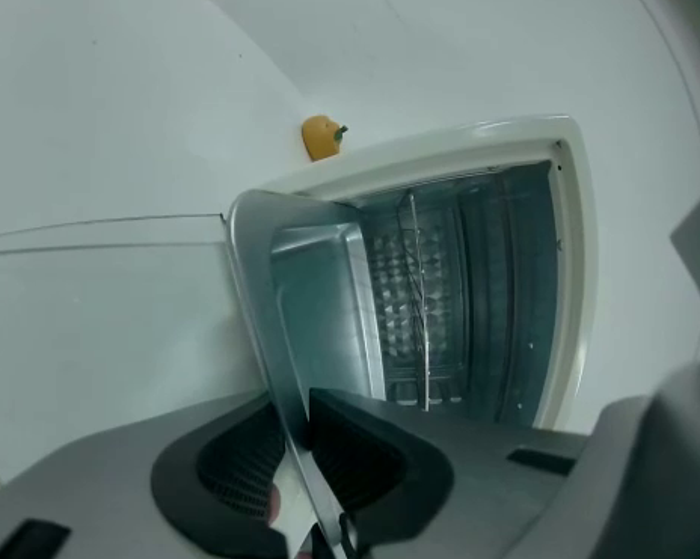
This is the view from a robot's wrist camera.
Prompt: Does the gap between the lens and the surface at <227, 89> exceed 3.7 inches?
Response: yes

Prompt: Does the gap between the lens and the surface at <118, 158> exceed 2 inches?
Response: yes

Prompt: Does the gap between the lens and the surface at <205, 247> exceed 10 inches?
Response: no

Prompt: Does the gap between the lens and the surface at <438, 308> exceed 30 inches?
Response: no

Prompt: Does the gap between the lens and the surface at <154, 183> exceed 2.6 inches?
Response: yes

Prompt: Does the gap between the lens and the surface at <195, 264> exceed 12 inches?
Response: no

